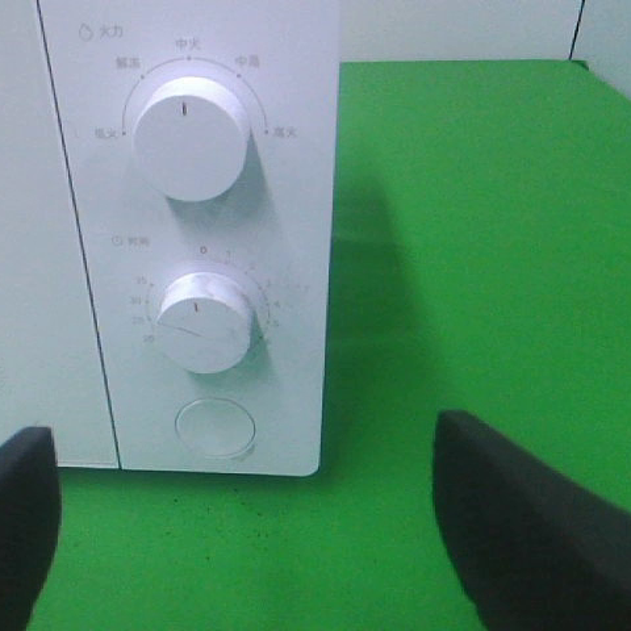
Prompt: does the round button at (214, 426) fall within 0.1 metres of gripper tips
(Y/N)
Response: N

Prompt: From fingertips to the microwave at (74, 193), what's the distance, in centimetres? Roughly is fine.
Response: about 15 centimetres

